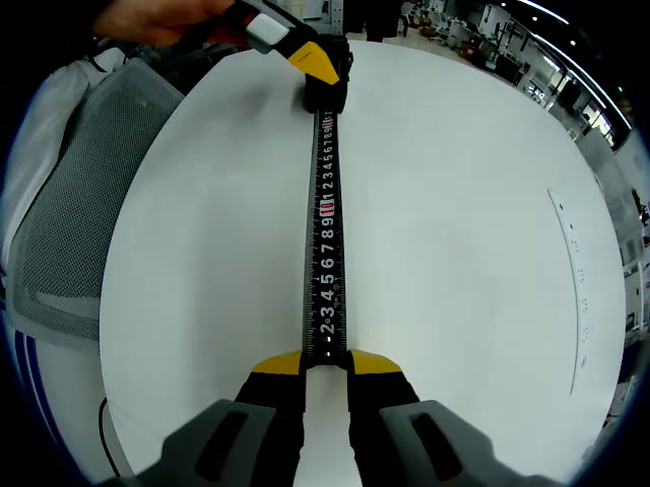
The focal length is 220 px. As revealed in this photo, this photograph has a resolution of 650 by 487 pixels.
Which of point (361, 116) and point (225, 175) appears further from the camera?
point (361, 116)

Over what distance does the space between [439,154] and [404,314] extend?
0.162 m

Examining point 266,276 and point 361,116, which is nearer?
point 266,276

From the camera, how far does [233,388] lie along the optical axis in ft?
0.387

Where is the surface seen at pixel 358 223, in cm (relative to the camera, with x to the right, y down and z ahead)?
(2.1, -2.0, 15.8)

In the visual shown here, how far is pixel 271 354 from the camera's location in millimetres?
127

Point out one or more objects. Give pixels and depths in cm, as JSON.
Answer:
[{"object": "blade", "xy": [327, 234], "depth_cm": 14.1}, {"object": "case", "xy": [327, 96], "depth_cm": 17.8}]

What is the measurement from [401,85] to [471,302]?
300 millimetres

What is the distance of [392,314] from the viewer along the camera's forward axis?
0.137 meters

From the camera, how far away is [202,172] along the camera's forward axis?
0.178 meters

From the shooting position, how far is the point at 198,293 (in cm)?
14.0

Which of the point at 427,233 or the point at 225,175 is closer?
the point at 427,233

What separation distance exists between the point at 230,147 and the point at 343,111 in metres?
0.130

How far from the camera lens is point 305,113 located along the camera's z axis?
0.204 metres

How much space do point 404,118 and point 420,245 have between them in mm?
158

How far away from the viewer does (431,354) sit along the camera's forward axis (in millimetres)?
126

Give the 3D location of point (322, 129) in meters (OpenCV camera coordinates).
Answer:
(-0.006, -0.116, 0.183)

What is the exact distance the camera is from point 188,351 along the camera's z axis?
0.410 feet
